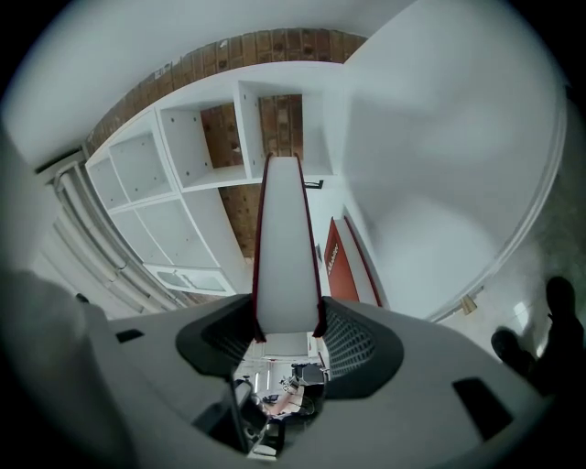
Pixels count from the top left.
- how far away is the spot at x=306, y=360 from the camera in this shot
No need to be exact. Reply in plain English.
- Measured from the camera, the spot at x=306, y=360 is 191 centimetres away.
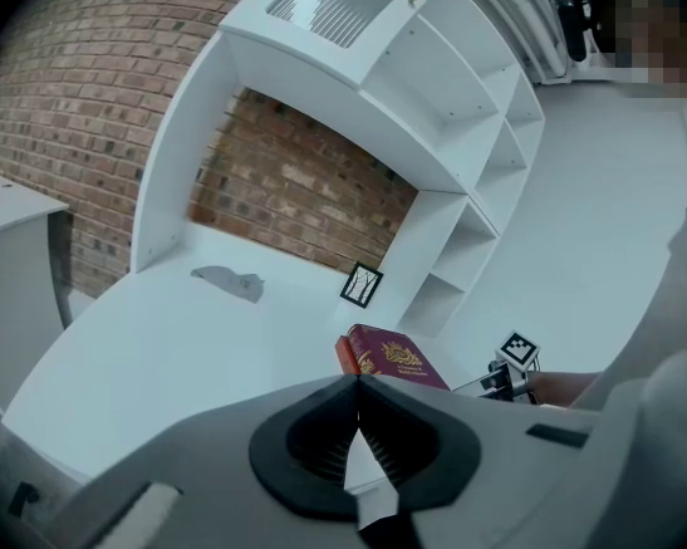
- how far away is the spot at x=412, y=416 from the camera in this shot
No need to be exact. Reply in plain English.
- Measured from the camera, the spot at x=412, y=416 is 6 centimetres away.
